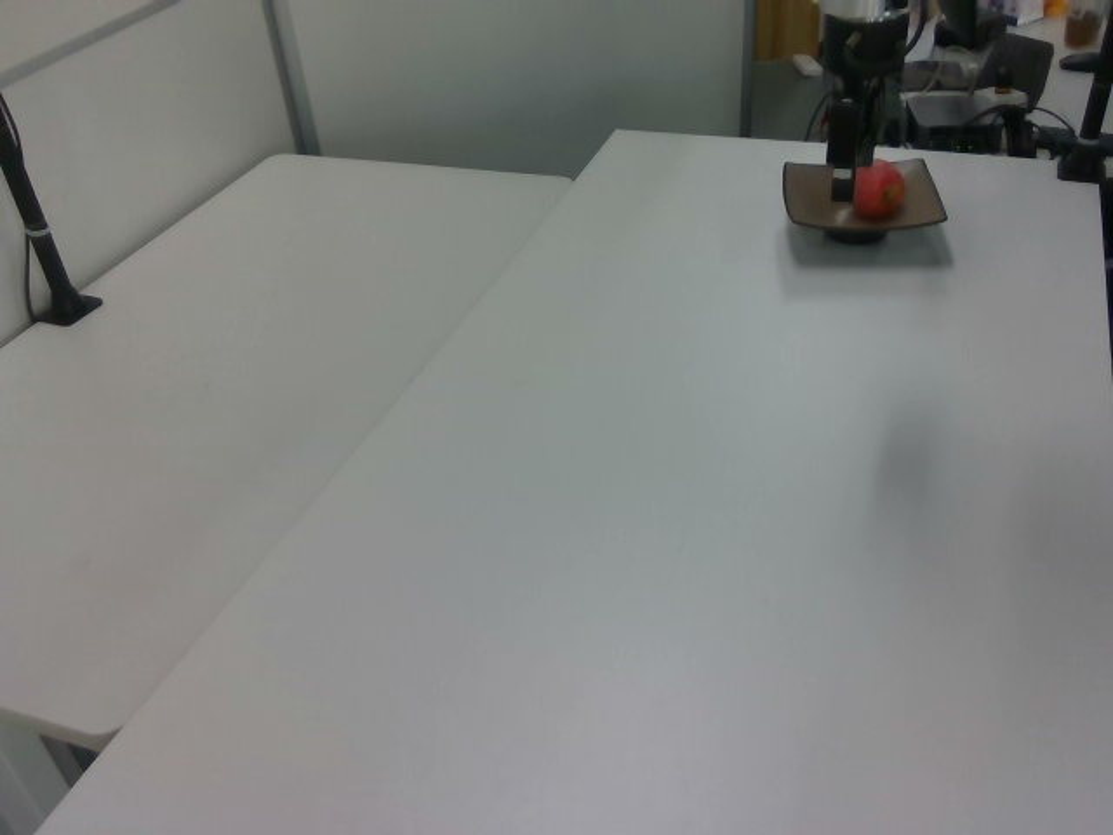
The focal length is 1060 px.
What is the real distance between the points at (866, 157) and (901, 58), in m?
0.133
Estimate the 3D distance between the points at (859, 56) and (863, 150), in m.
0.144
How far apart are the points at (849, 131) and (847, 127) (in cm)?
0.4
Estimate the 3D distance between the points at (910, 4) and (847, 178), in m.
0.159
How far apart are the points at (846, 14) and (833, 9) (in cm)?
1.4
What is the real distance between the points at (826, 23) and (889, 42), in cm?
6.0
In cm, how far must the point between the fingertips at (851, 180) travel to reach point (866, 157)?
4.5
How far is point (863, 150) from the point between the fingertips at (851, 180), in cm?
4.6
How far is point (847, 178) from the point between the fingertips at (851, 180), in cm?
6.2
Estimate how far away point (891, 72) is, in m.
0.974
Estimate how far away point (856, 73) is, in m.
0.972
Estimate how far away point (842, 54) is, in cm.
97.0
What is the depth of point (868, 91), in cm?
99.6
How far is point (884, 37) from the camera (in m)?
0.952
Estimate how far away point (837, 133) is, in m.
0.976
